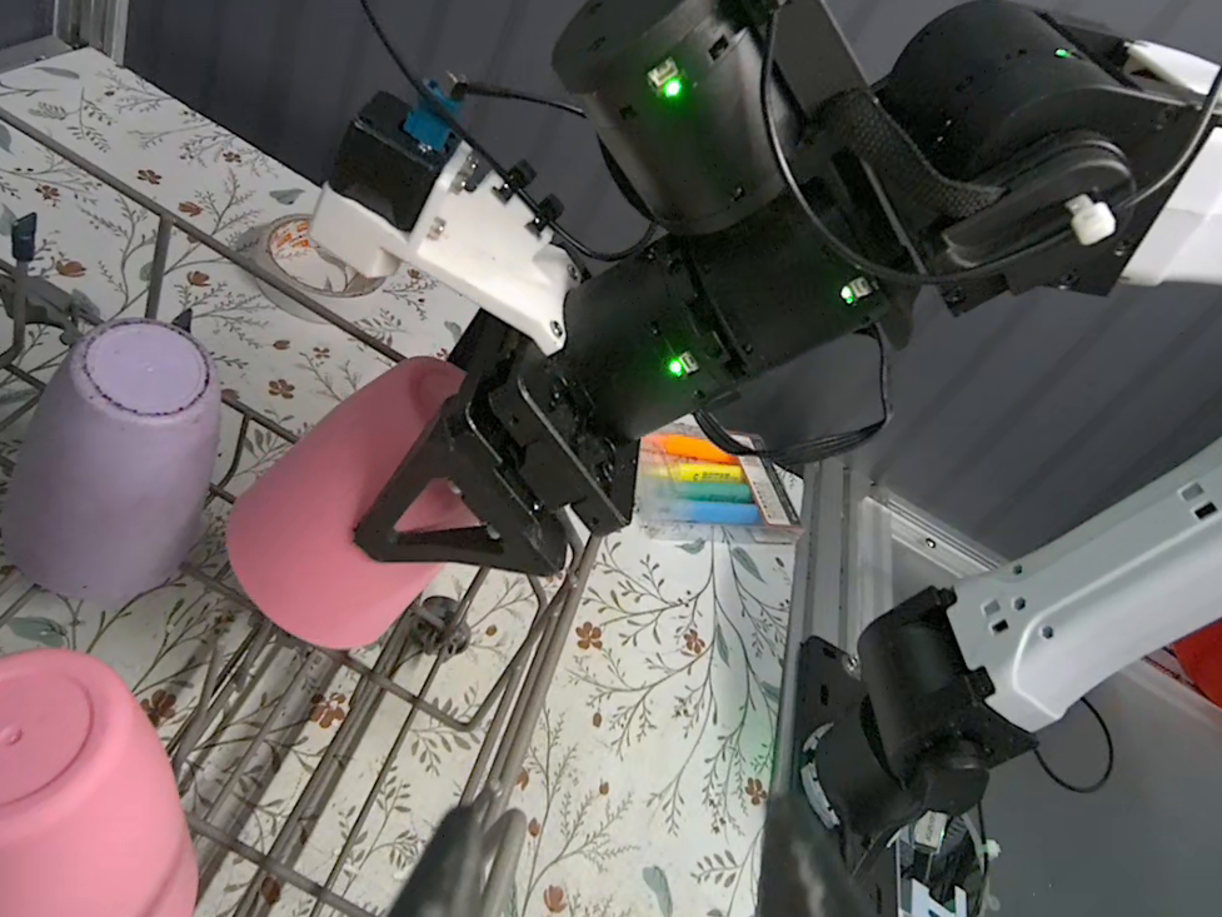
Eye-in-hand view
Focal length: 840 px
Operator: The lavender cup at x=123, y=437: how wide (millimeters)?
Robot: The lavender cup at x=123, y=437: about 71 mm.
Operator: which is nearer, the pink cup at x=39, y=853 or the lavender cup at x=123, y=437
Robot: It looks like the pink cup is nearer.
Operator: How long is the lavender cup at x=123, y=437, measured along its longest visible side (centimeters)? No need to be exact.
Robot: I'd guess 12 cm.
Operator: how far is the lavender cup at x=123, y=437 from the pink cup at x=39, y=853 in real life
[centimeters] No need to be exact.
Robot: Around 14 cm, point to point.
